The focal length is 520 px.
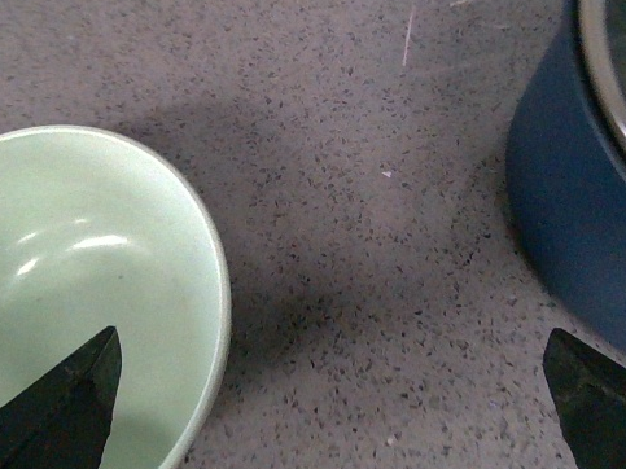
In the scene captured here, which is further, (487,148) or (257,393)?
(487,148)

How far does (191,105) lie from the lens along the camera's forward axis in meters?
0.221

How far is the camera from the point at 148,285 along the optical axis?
194 millimetres

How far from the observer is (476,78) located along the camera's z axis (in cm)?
21.7

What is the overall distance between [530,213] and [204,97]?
13.9cm

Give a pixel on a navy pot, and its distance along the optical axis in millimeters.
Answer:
[602,233], 140 millimeters

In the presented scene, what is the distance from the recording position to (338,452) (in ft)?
0.573

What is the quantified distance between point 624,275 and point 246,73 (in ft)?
0.530

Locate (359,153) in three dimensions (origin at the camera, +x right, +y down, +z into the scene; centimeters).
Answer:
(1.8, -3.3, 21.0)

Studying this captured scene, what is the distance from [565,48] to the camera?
0.441 feet

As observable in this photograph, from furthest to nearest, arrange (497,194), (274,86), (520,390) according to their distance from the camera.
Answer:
(274,86), (497,194), (520,390)

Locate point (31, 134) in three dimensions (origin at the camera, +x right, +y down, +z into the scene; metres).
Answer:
(-0.087, -0.031, 0.153)

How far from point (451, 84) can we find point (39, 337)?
0.634 ft

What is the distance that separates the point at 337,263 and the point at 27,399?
0.132 m

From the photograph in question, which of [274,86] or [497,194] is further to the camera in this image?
[274,86]

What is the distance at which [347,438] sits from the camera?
0.176 metres

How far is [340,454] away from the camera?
174mm

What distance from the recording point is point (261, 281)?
19.4cm
